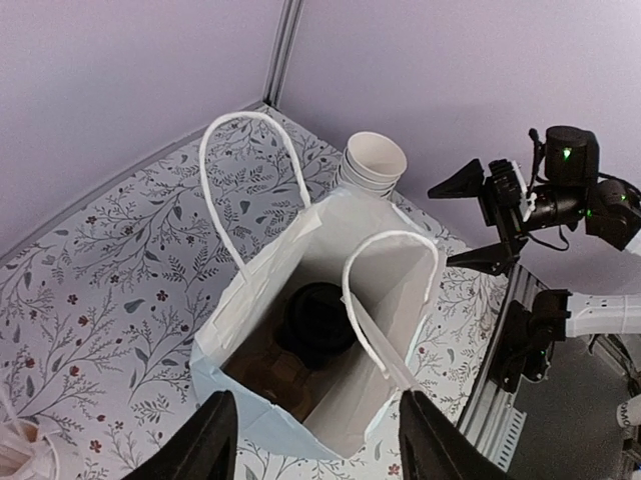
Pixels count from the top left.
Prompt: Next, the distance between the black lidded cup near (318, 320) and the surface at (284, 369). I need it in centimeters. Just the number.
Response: 9.6

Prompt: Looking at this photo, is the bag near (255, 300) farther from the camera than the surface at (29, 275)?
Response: No

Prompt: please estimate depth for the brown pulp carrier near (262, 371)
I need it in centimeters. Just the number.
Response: 40.0

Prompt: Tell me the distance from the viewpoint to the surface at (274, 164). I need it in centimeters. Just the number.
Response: 67.4

